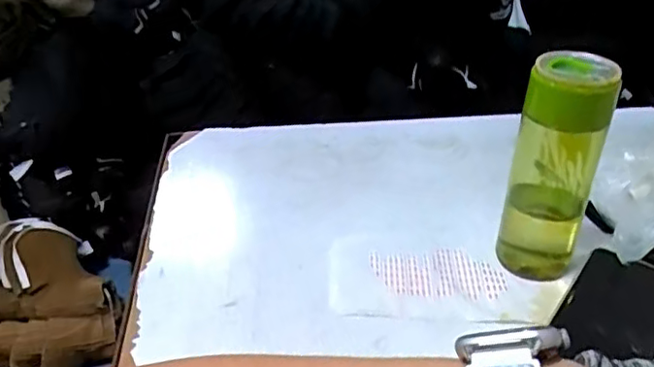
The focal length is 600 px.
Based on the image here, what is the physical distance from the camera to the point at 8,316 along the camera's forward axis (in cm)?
148.0

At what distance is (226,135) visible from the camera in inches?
31.53

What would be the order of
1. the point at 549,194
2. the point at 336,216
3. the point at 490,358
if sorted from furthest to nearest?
the point at 336,216 > the point at 549,194 > the point at 490,358

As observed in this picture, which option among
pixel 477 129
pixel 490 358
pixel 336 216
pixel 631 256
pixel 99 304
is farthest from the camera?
pixel 99 304

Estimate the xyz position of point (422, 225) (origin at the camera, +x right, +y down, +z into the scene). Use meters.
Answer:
(0.095, 0.042, 0.600)

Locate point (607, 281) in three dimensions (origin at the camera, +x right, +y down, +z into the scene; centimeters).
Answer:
(24.7, 8.6, 53.4)

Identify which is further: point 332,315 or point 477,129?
point 477,129

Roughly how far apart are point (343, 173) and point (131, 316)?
307 mm

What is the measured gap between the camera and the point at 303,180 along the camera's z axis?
70.7cm

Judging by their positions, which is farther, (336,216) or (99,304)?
(99,304)

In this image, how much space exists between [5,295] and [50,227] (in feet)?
0.76

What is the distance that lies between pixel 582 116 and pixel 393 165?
277 millimetres

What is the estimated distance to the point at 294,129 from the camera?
820 mm

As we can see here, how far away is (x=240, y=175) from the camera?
72.7 cm

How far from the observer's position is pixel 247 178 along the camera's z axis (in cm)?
72.2

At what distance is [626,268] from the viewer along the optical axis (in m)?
0.52

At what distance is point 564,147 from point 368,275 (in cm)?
20.4

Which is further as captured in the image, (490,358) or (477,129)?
(477,129)

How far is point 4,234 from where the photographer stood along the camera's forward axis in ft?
5.25

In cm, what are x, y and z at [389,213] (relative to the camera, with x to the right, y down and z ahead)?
(6.4, 3.0, 62.1)

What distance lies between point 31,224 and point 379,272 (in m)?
1.41

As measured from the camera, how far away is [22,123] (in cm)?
180.2

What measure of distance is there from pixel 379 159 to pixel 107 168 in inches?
47.28
